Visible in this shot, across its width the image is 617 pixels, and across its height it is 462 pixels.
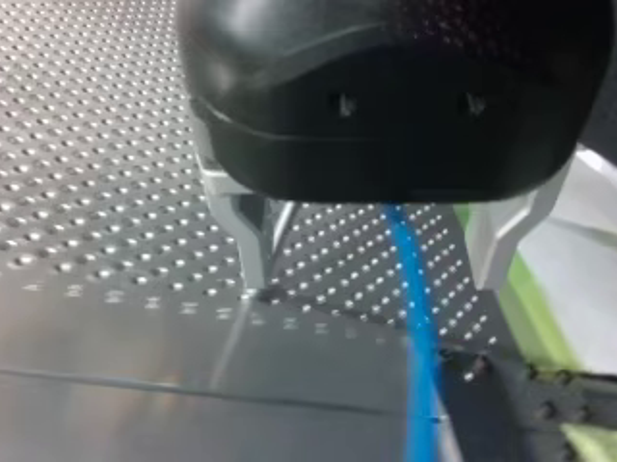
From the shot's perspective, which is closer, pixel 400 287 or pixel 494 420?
pixel 494 420

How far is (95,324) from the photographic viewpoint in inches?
11.88

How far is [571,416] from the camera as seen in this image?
372 millimetres

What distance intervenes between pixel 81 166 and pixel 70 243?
2.96 inches

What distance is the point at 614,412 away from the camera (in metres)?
0.40

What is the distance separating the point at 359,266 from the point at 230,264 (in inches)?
3.84

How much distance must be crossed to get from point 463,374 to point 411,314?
0.05 m

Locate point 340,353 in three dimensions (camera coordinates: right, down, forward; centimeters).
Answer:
(1.9, 7.3, 34.5)

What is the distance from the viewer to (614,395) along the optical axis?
1.355 ft

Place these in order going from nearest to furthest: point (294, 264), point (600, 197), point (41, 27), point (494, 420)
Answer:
point (494, 420) < point (294, 264) < point (41, 27) < point (600, 197)

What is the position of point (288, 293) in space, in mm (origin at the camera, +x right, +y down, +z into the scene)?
(-13, 40, 371)

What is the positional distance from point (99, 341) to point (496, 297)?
0.29 m

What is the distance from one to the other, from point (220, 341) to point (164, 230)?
0.314 ft

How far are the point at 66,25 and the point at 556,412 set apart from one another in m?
0.51

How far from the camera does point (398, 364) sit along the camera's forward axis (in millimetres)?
354

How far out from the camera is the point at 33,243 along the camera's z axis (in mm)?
329

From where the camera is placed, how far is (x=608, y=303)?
50.6 centimetres

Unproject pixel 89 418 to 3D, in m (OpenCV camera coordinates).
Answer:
(-0.097, 0.083, 0.261)

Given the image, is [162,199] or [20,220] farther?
[162,199]

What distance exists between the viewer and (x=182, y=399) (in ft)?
0.93

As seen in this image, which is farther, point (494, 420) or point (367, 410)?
point (494, 420)

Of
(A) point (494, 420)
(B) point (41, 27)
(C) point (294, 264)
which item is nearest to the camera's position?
(A) point (494, 420)

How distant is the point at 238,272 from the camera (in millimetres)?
369
